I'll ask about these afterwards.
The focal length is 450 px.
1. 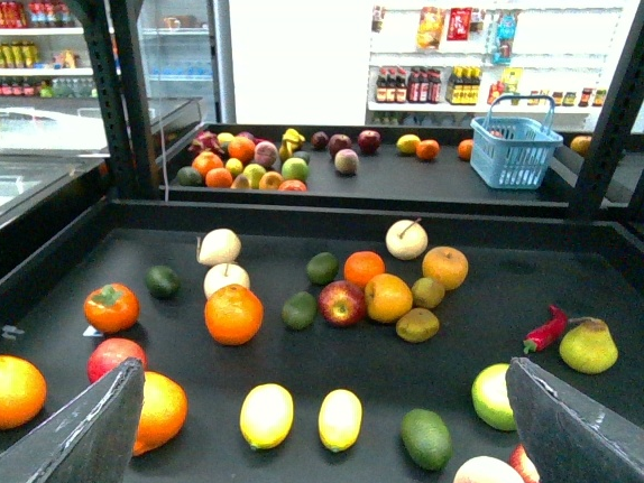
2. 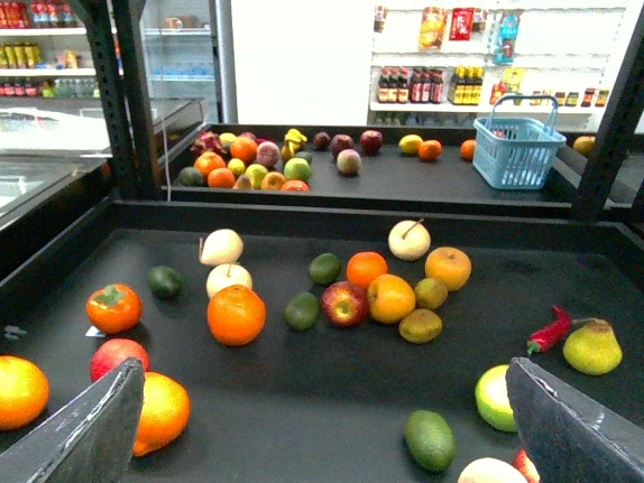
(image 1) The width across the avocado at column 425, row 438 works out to 59 mm.
